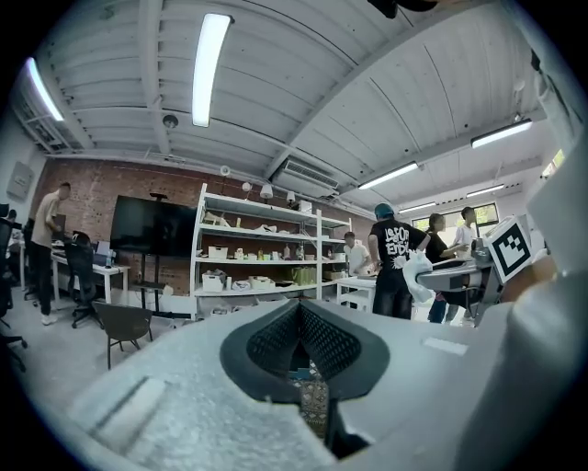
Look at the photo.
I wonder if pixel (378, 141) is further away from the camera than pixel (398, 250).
yes
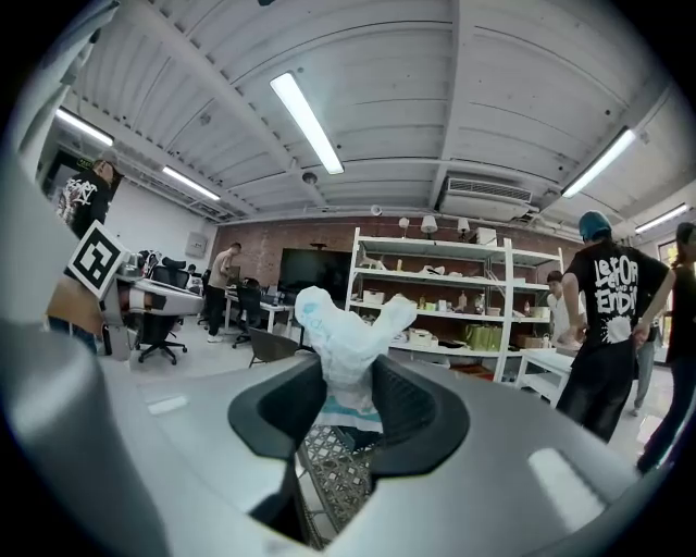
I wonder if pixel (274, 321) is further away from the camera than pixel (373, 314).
yes
